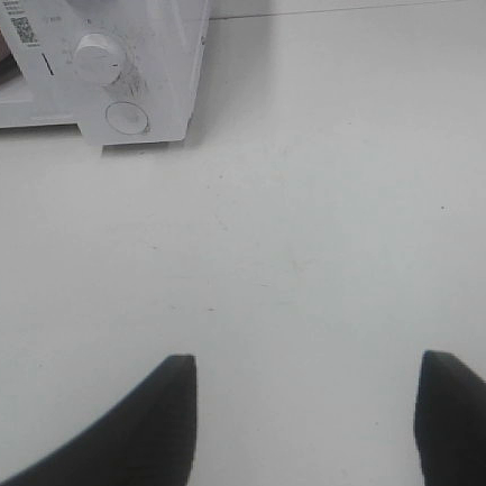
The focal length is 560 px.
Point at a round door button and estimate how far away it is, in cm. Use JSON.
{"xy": [100, 56], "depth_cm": 43.4}
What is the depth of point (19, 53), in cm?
45.0
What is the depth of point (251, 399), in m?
0.376
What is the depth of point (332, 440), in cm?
35.6
